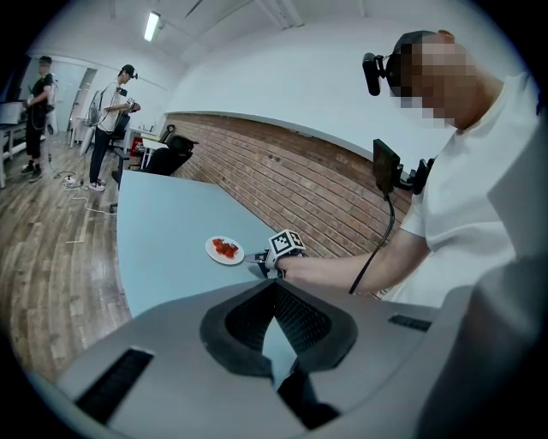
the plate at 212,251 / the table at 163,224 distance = 8.9 inches
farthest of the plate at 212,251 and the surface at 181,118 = The surface at 181,118
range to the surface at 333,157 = 27.0 inches
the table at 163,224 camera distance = 16.0 inches
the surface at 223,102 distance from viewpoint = 37.4 inches
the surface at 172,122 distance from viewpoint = 79.5 inches
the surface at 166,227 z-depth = 15.8 inches
